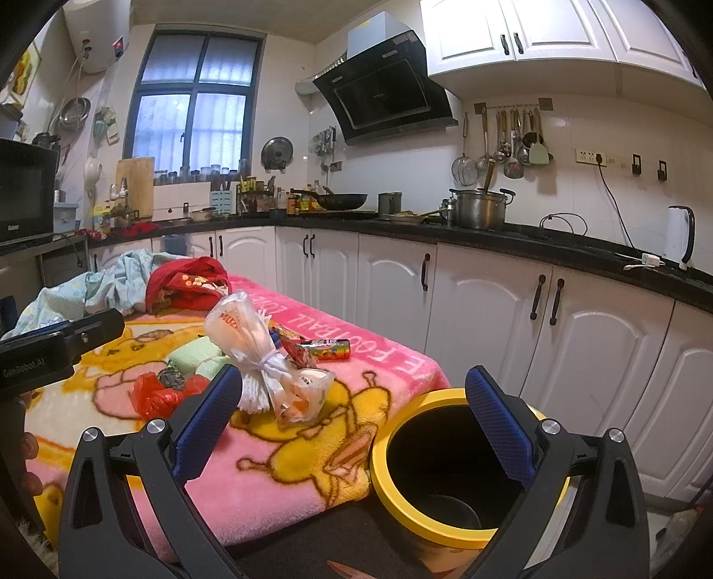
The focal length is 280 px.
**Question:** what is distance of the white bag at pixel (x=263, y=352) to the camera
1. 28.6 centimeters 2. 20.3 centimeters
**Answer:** 1

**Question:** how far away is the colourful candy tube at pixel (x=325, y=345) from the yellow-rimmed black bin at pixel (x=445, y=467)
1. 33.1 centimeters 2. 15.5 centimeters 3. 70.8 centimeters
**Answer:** 1

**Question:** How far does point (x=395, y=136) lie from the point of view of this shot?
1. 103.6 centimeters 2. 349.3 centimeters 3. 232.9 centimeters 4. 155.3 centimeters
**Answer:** 4

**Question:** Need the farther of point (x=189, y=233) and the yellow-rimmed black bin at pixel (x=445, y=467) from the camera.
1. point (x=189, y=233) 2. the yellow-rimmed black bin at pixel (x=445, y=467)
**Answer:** 1

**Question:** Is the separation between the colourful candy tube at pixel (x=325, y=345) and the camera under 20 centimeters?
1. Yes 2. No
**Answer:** 2

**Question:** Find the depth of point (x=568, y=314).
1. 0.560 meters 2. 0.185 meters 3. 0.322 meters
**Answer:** 1

